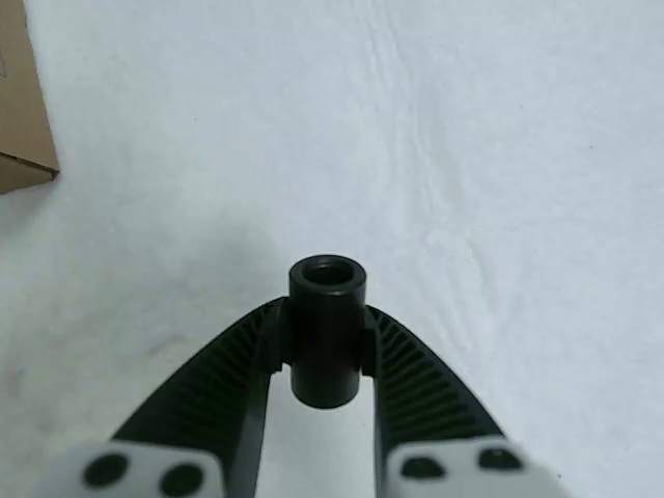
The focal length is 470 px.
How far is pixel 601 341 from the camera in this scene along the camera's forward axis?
0.578 ft

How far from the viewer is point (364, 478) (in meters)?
0.180

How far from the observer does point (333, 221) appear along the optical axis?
0.613 ft

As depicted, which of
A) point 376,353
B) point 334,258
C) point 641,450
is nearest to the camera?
point 376,353

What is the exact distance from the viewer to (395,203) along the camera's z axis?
185 millimetres

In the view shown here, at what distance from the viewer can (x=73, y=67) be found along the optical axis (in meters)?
0.202

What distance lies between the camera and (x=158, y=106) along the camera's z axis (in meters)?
0.198

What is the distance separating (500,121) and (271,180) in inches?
3.70

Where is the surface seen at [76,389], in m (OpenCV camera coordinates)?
(-0.107, 0.057, 0.191)

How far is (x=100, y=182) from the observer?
19.7cm

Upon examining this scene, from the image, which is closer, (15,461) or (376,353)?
(376,353)

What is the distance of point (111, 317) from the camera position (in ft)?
0.629

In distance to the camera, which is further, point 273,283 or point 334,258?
point 273,283

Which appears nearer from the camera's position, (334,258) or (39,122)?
(334,258)

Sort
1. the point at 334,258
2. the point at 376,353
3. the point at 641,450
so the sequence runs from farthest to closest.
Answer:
1. the point at 641,450
2. the point at 334,258
3. the point at 376,353

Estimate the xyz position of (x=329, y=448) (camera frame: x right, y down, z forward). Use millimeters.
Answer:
(-4, 77, 182)

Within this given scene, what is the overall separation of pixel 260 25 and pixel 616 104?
0.146 metres

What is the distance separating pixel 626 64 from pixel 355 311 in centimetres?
15.1

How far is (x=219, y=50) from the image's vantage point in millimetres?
197

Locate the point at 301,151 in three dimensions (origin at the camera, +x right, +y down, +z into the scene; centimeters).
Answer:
(-1.6, -4.0, 19.0)

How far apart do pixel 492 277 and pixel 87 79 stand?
188 mm

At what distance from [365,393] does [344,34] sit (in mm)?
145

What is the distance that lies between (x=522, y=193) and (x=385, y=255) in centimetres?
5.8
